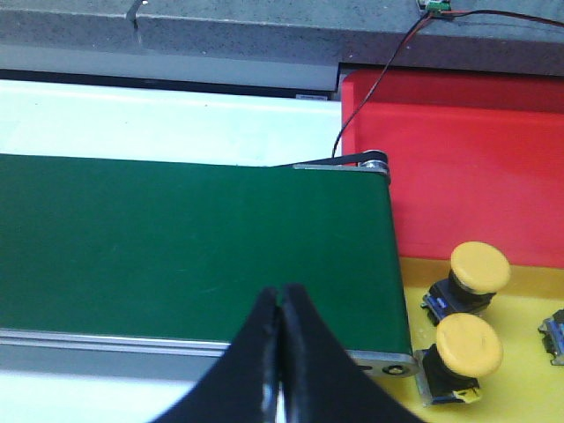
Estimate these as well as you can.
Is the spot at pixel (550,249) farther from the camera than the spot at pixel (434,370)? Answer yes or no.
yes

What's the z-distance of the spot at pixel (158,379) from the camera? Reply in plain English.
It's about 0.313 m away.

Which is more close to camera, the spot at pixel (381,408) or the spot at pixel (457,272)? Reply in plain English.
It looks like the spot at pixel (381,408) is nearer.

